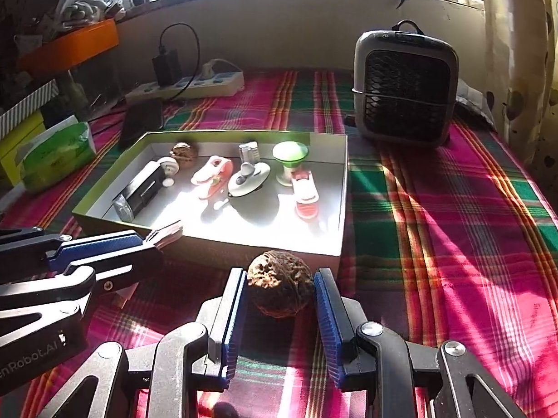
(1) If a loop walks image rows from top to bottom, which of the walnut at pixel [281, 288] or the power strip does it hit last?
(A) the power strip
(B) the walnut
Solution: (B)
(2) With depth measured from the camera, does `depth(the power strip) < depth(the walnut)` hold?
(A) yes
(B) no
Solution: (B)
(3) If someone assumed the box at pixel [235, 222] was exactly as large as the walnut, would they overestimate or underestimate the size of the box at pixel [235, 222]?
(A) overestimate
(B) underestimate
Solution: (B)
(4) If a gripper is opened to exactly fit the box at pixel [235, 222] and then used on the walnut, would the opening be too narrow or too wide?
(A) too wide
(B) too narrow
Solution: (A)
